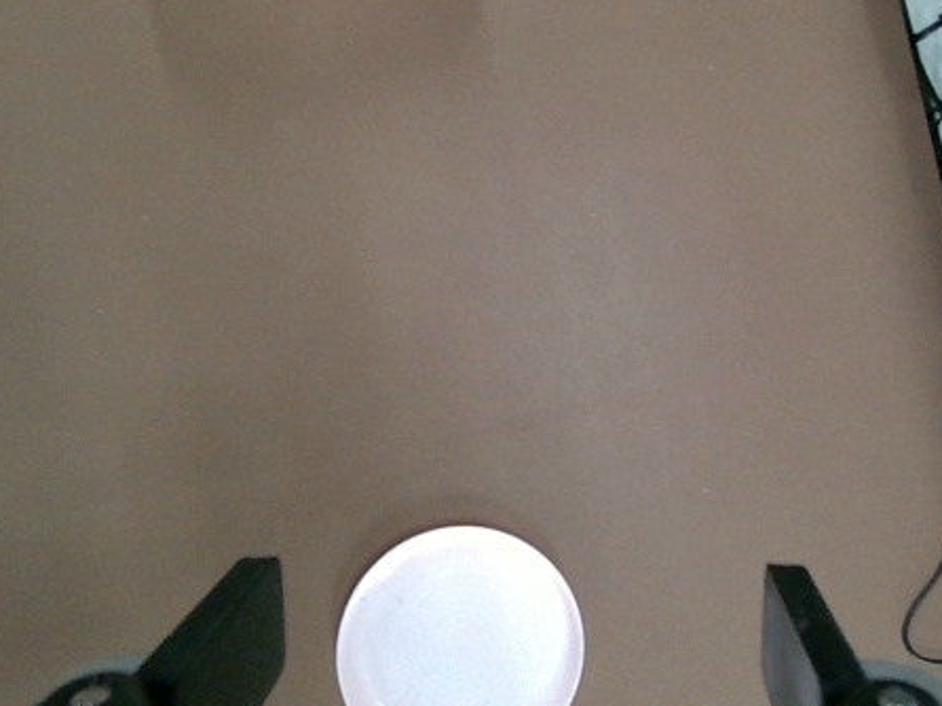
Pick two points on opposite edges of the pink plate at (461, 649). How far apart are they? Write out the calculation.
True size ≈ 18.8 cm
Edges: (336, 652), (583, 652)
Size in pixels = 583 - 336 = 247 px
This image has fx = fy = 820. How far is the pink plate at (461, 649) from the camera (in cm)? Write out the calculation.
Depth = focal length × true size / size in pixels = 820 × 18.8 / 247 = 62.4 cm
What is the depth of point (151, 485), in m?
0.623
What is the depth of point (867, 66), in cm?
70.7
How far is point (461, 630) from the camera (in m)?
0.631
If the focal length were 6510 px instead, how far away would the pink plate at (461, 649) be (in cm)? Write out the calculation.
Depth = focal length × true size / size in pixels = 6510 × 18.8 / 247 = 495.5 cm
